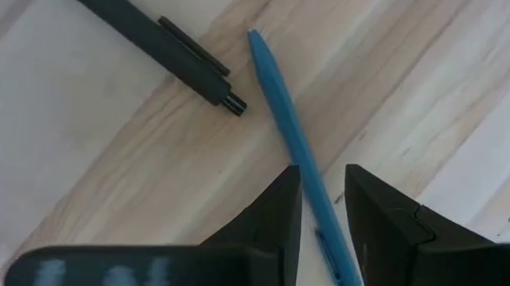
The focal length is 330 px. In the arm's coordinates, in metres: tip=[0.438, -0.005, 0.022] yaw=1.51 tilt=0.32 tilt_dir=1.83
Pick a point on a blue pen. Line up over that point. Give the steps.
Blue pen: at (296, 156)
Where the gripper would land: (298, 147)
Offset right in the image ≈ -0.001 m
Offset up in the image ≈ -0.004 m
Image right, in the arm's axes = (cos(yaw), sin(yaw)) = (cos(1.51), sin(1.51)) = (0.061, 0.998)
Image up, in the arm's axes = (-sin(yaw), cos(yaw)) = (-0.998, 0.061)
Move = offset right × image right + offset up × image up = -0.001 × (0.061, 0.998) + (-0.004) × (-0.998, 0.061) = (0.004, -0.001) m
New position = tip + move = (0.438, -0.005) + (0.004, -0.001) = (0.442, -0.006) m
Length of the move = √(0.004² + (-0.001)²) = 0.004 m
Already lined up (within 0.02 m)? 0.004 < 0.02, so yes
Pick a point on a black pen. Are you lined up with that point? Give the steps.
Black pen: at (121, 10)
Where the gripper would land: (298, 147)
Offset right in the image ≈ -0.059 m
Offset up in the image ≈ 0.052 m
Image right, in the arm's axes = (cos(yaw), sin(yaw)) = (cos(1.51), sin(1.51)) = (0.061, 0.998)
Image up, in the arm's axes = (-sin(yaw), cos(yaw)) = (-0.998, 0.061)
Move = offset right × image right + offset up × image up = -0.059 × (0.061, 0.998) + 0.052 × (-0.998, 0.061) = (-0.055, -0.056) m
New position = tip + move = (0.438, -0.005) + (-0.055, -0.056) = (0.383, -0.061) m
Length of the move = √((-0.055)² + (-0.056)²) = 0.078 m
Lined up (within 0.02 m)? 0.078 ≥ 0.02, so no
